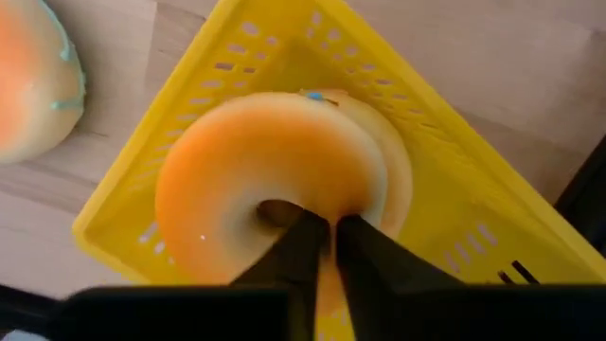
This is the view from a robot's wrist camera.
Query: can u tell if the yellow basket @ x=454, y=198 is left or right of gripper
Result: right
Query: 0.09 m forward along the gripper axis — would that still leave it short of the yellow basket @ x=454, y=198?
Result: no
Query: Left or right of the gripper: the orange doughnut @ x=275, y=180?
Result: left
